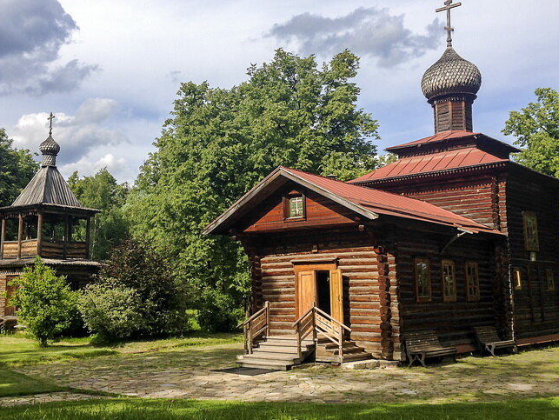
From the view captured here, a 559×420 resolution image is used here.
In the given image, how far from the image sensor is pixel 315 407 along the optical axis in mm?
11185

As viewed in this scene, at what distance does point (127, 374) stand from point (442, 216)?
1191cm

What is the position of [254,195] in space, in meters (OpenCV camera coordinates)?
(-0.83, -0.49, 20.66)

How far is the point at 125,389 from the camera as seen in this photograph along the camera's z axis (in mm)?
14272

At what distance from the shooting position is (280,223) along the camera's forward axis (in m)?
20.6

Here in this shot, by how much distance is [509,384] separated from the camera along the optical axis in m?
15.0

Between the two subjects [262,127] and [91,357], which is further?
[262,127]

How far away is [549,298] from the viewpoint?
2795 centimetres

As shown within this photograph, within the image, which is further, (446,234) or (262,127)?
(262,127)

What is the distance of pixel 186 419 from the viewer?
9365 mm

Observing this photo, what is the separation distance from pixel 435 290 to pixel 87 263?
65.4 ft

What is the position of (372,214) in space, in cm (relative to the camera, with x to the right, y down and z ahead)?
(257, 12, 1749)

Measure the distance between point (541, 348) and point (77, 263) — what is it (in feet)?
74.1

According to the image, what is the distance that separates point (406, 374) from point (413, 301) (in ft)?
10.9

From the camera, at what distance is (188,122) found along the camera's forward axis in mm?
35184

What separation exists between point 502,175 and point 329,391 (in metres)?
13.7

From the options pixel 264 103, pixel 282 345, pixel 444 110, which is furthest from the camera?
pixel 264 103

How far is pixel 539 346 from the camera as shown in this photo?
25.7 m

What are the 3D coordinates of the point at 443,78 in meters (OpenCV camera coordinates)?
(7.66, -6.12, 29.43)

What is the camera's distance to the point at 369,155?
132 feet

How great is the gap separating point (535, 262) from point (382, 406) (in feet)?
59.1

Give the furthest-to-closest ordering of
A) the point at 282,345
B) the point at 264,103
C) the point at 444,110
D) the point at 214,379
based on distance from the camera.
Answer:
the point at 264,103, the point at 444,110, the point at 282,345, the point at 214,379

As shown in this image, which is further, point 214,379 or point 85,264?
point 85,264
